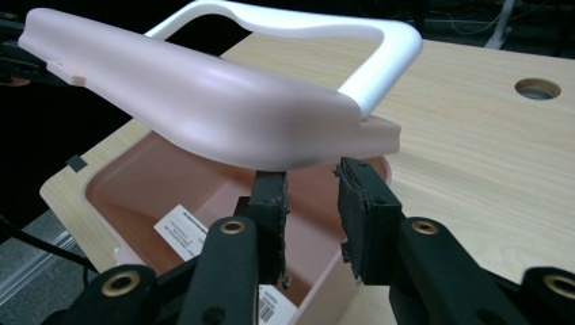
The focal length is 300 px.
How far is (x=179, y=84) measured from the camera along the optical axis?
0.089 meters

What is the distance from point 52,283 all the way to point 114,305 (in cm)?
134.9

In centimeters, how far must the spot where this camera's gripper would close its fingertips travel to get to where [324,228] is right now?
21.6

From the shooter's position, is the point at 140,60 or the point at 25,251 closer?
the point at 140,60

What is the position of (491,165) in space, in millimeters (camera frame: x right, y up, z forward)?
(231, -3, 329)

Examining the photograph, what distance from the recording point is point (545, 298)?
5.2 cm

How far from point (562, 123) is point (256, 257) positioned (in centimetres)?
44.6

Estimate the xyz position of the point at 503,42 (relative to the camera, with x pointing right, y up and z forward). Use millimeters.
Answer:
(1096, 608, 1469)

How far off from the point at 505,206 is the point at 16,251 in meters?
1.602

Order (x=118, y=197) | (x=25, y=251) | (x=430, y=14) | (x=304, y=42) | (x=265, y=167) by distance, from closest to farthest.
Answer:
1. (x=265, y=167)
2. (x=118, y=197)
3. (x=304, y=42)
4. (x=25, y=251)
5. (x=430, y=14)

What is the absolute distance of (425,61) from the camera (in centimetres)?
48.0

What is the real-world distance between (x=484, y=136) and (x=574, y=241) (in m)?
0.141

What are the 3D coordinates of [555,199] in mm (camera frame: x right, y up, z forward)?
(267, -36, 290)

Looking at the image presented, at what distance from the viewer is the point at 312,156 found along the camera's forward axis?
0.317ft

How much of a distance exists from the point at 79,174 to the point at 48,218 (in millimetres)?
1030

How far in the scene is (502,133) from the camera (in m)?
0.356

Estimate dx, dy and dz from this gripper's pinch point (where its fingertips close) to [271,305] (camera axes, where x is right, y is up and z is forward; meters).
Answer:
(-0.018, -0.080, 0.069)

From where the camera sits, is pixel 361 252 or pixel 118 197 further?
pixel 118 197

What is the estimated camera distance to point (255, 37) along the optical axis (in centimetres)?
65.9

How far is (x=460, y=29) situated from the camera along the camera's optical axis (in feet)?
5.395

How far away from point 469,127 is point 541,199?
11.5 cm

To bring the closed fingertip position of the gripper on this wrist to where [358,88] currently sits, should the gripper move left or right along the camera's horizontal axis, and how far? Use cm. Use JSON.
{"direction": "right", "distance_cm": 2.1}

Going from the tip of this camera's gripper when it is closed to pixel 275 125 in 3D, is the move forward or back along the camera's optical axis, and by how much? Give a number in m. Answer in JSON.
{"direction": "back", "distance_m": 0.029}

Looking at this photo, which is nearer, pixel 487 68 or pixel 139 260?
pixel 139 260

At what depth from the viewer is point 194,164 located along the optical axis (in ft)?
1.095

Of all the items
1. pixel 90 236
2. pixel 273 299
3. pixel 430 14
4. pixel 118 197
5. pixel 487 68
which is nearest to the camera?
pixel 273 299

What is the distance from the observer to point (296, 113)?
0.085 meters
